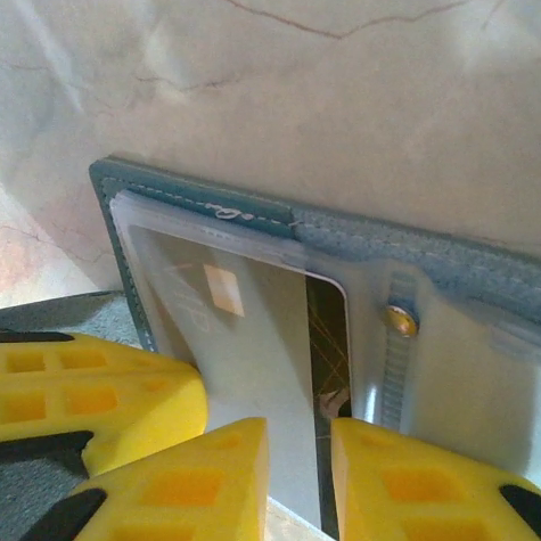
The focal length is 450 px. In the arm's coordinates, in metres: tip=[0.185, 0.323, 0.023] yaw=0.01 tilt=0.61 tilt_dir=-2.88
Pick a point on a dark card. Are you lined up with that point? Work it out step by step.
Dark card: at (327, 338)
Going straight down, the gripper lands at: (313, 422)
Offset right in the image ≈ 0.002 m
Offset up in the image ≈ 0.026 m
Image right, in the arm's axes = (cos(yaw), sin(yaw)) = (cos(0.01), sin(0.01)) = (1.000, 0.010)
Image up, in the arm's axes = (-sin(yaw), cos(yaw)) = (-0.010, 1.000)
Move = offset right × image right + offset up × image up = 0.002 × (1.000, 0.010) + 0.026 × (-0.010, 1.000) = (0.002, 0.026) m
Target = tip + move = (0.185, 0.323) + (0.002, 0.026) = (0.187, 0.349) m
Distance to move = √(0.002² + 0.026²) = 0.026 m
Lined up (within 0.02 m)? 0.026 ≥ 0.02, so no
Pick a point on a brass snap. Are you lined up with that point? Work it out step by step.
Brass snap: at (399, 321)
Going straight down, the gripper lands at: (313, 422)
Offset right in the image ≈ 0.014 m
Offset up in the image ≈ 0.035 m
Image right, in the arm's axes = (cos(yaw), sin(yaw)) = (cos(0.01), sin(0.01)) = (1.000, 0.010)
Image up, in the arm's axes = (-sin(yaw), cos(yaw)) = (-0.010, 1.000)
Move = offset right × image right + offset up × image up = 0.014 × (1.000, 0.010) + 0.035 × (-0.010, 1.000) = (0.014, 0.035) m
Target = tip + move = (0.185, 0.323) + (0.014, 0.035) = (0.199, 0.358) m
Distance to move = √(0.014² + 0.035²) = 0.038 m
Lined up (within 0.02 m)? 0.038 ≥ 0.02, so no
